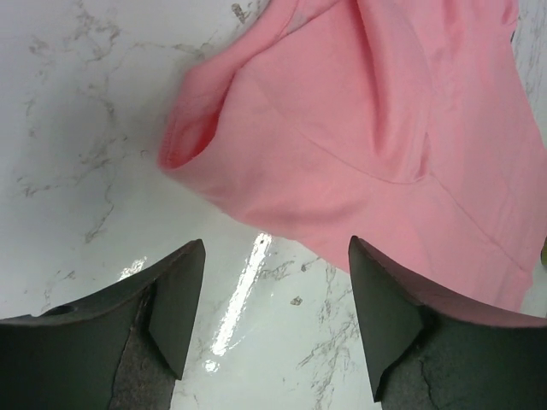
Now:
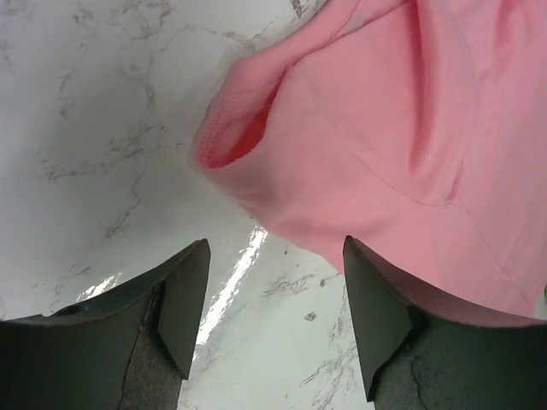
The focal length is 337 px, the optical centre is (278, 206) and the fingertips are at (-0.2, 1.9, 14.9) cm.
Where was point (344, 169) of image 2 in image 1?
[307, 157]
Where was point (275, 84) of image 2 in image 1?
[226, 86]
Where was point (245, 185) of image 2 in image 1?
[206, 180]
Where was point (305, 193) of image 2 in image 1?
[270, 183]
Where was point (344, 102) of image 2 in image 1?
[296, 95]
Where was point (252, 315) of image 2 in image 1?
[237, 304]
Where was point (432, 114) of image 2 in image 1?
[385, 96]
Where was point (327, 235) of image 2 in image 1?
[300, 220]
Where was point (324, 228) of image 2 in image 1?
[295, 214]
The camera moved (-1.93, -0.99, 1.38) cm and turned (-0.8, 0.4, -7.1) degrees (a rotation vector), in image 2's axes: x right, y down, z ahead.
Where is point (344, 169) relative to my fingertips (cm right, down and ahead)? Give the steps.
Match in image 1: (307, 157)
Lens distortion: small
Corrected for the turn = (307, 157) rotated by (0.8, -0.4, 7.1) degrees = (311, 156)
Parallax in x = 311 − 344 = -33 px
Pixels from centre = 311 − 278 = 33 px
Depth = (focal length × move right − pixels from centre × move ahead) ÷ parallax = (337 × (-1.93) − 33 × 1.38) ÷ (-33) = (-650.41 − 45.54) ÷ (-33) = -695.95 ÷ (-33) = 21.1 cm
Right of the camera = (x − centre x) × depth ÷ focal length = (344 − 278) × 21.1 ÷ 337 = 4.1 cm
Down from the camera = (y − centre y) × depth ÷ focal length = (169 − 206) × 21.1 ÷ 337 = -2.3 cm
From the fingertips = (right, down, depth) − fingertips = (4.1, -2.3, 21.1) − (-0.2, 1.9, 14.9) = (4.3, -4.2, 6.2) cm
Between the fingers? no
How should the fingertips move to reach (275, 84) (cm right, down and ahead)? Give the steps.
Match in image 1: (226, 86)
Lens distortion: small
Corrected for the turn = (226, 86) rotated by (0.8, -0.4, 7.1) degrees = (239, 75)
Parallax in x = 239 − 275 = -36 px
Pixels from centre = 239 − 278 = -39 px
Depth = (focal length × move right − pixels from centre × move ahead) ÷ parallax = (337 × (-1.93) − (-39) × 1.38) ÷ (-36) = (-650.41 − (-53.82)) ÷ (-36) = -596.59 ÷ (-36) = 16.6 cm
Right of the camera = (x − centre x) × depth ÷ focal length = (275 − 278) × 16.6 ÷ 337 = -0.1 cm
Down from the camera = (y − centre y) × depth ÷ focal length = (84 − 206) × 16.6 ÷ 337 = -6.0 cm
From the fingertips = (right, down, depth) − fingertips = (-0.1, -6.0, 16.6) − (-0.2, 1.9, 14.9) = (0.1, -7.9, 1.7) cm
Between the fingers? no
